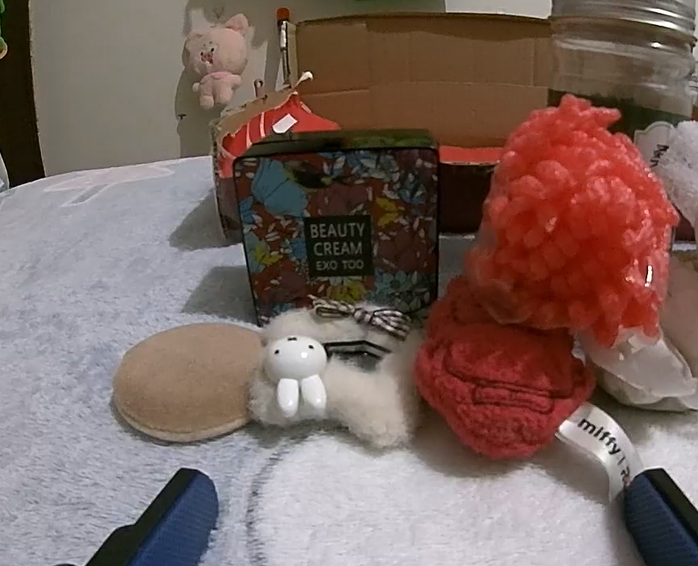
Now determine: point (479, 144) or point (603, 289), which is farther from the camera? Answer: Farther: point (479, 144)
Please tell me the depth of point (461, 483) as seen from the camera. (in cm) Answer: I'd estimate 10.8 cm.
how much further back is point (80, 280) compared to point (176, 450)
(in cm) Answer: By about 11.3 cm.
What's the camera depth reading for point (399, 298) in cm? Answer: Looks like 17.4 cm.
